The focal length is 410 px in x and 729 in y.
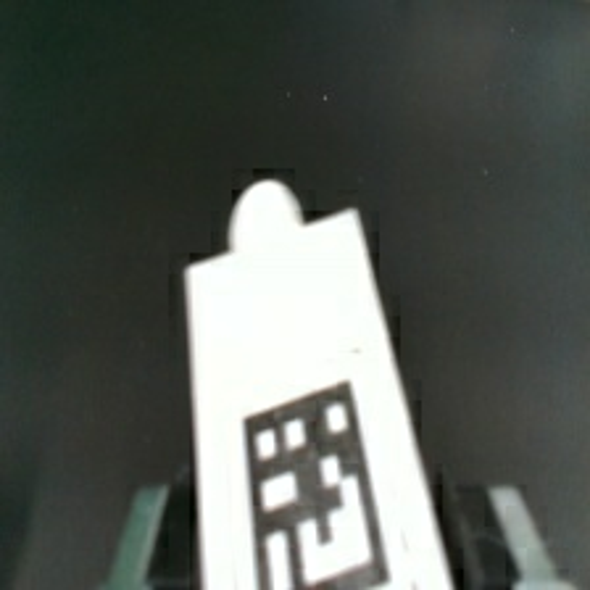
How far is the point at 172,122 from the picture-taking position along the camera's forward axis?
15.3 cm

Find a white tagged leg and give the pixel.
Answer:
[296,396]

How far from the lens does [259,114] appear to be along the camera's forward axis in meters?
0.152

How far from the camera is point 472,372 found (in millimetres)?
110

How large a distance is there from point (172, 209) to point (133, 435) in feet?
0.151

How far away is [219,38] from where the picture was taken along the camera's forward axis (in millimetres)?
171

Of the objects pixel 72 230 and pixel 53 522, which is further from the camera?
pixel 72 230

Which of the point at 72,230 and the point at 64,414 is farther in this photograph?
the point at 72,230

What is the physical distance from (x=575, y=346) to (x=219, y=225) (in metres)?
0.104

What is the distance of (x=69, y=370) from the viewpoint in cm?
11.8

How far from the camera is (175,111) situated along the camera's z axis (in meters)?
0.155

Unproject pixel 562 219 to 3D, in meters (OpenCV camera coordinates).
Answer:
(0.080, -0.012, 0.127)

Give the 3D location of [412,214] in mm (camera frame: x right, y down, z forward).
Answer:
(36, -13, 131)

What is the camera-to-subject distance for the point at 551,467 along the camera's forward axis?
0.328 feet

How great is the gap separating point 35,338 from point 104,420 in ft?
0.097

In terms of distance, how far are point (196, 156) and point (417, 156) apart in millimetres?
76

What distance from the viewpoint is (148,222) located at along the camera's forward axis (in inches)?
5.35

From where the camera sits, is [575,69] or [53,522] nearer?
[53,522]
